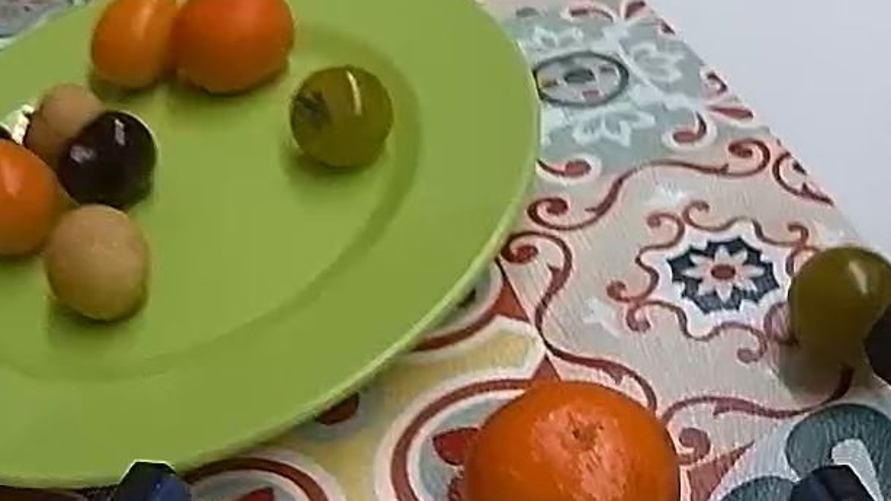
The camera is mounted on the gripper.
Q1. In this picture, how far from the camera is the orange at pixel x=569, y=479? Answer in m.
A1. 0.146 metres.

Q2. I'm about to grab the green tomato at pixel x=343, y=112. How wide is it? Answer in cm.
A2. 2.8 centimetres.

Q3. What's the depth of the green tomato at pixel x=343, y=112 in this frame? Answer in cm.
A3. 23.5 centimetres.

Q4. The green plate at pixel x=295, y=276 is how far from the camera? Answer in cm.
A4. 22.1 centimetres.

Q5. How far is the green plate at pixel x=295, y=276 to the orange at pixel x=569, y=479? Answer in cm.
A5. 10.2 centimetres.

